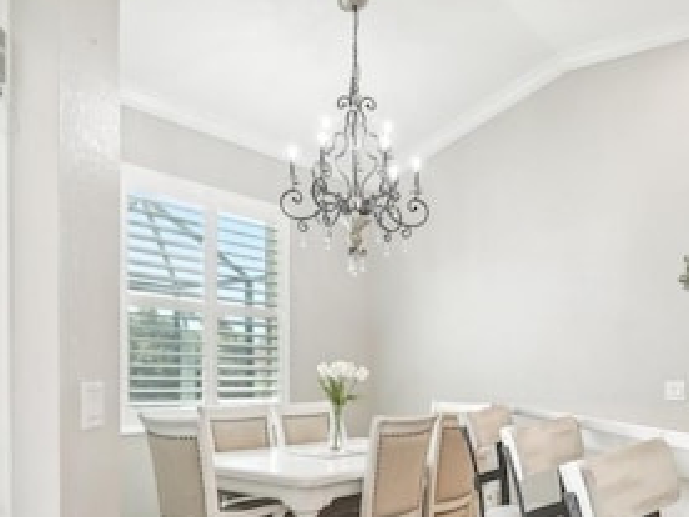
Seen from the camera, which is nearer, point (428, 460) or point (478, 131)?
point (428, 460)

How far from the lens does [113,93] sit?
2.16 metres

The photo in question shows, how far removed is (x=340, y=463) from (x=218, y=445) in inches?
30.1

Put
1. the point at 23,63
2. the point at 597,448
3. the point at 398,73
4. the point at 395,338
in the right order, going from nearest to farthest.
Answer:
1. the point at 23,63
2. the point at 597,448
3. the point at 398,73
4. the point at 395,338

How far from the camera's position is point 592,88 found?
424 centimetres

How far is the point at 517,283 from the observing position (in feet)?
14.9

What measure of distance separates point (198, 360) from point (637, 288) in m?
2.83

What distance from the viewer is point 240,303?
4.90 metres

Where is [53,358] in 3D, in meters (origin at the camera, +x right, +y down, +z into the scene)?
(-0.65, 0.24, 1.64)

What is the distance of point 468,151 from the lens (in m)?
5.07

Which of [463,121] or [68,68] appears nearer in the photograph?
[68,68]

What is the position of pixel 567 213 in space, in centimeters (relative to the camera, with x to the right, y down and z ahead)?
(146, -28, 428)

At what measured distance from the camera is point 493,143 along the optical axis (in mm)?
4874

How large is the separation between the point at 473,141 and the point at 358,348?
1.88m

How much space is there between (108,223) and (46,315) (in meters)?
0.45

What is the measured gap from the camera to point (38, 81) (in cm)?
174

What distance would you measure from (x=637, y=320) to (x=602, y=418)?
2.07 m

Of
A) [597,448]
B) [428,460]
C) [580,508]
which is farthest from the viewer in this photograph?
[428,460]

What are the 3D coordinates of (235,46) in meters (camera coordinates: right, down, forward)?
(-0.55, -1.12, 4.04)

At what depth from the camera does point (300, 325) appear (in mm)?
5212

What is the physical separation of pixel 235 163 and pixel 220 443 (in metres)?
2.12

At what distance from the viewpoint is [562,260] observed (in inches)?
168

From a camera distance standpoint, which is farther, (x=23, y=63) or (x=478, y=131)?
(x=478, y=131)
